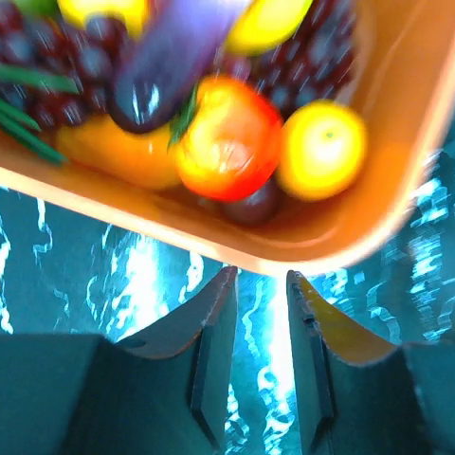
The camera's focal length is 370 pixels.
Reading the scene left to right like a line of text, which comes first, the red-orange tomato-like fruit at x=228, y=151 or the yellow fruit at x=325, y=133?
The red-orange tomato-like fruit

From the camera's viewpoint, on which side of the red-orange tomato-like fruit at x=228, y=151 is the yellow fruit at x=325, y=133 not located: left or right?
Left

